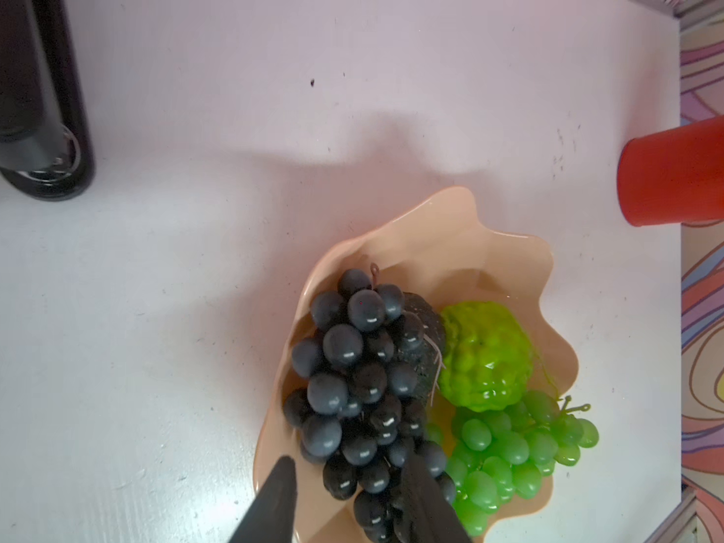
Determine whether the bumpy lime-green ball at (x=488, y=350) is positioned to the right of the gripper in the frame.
yep
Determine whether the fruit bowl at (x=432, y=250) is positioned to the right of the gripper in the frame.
yep
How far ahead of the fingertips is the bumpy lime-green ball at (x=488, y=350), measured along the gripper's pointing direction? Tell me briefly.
Roughly 10.7cm.
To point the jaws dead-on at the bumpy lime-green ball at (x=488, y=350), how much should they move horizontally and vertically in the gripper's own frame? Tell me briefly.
Move the gripper 9.0cm right and 3.7cm down.
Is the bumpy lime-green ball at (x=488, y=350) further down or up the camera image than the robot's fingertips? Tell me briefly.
The bumpy lime-green ball at (x=488, y=350) is further up in the camera image.
